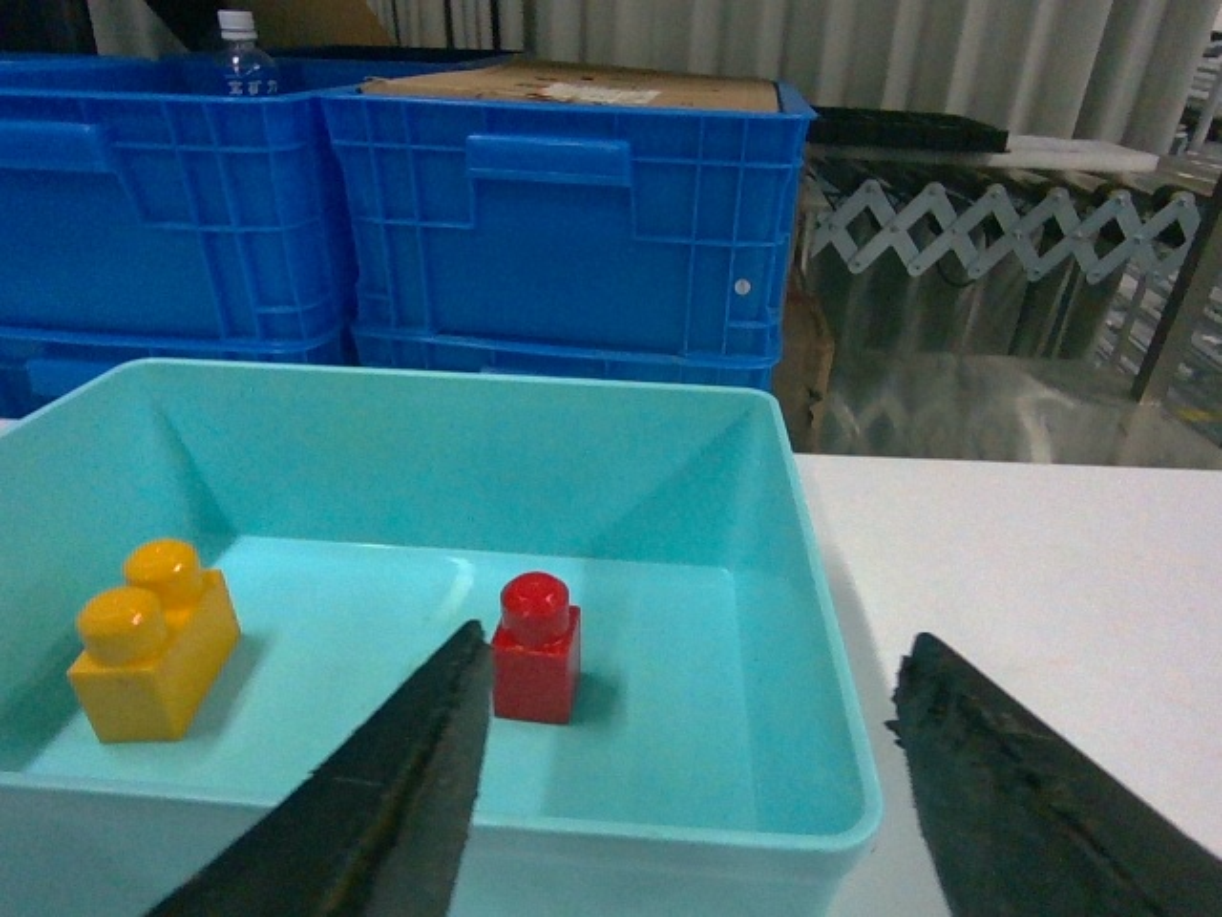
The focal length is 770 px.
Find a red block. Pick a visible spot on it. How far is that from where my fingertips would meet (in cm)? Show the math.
Where the fingertips would meet: at (693, 650), depth ~ 10.1 cm
Red block: at (539, 650), depth ~ 28.6 cm
Forward = object depth - fingertip depth = 28.6 - 10.1 = 18.5 cm
Right of the fingertips ~ -4.1 cm
Down from the fingertips ~ 4.2 cm
Total distance = sqrt(forward**2 + right**2 + down**2) = sqrt(18.5**2 + (-4.1)**2 + 4.2**2) = 19.4 cm
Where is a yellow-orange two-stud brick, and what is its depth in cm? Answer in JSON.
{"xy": [149, 642], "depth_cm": 27.4}
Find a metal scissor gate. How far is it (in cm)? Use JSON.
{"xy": [995, 237], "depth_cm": 126.7}
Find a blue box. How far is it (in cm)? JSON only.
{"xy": [816, 577], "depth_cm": 23.3}
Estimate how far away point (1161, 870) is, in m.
0.064
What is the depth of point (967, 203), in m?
1.232
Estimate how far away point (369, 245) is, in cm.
53.2
